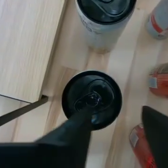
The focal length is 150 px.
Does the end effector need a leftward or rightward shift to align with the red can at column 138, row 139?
right
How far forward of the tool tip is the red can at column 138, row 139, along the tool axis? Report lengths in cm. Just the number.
10
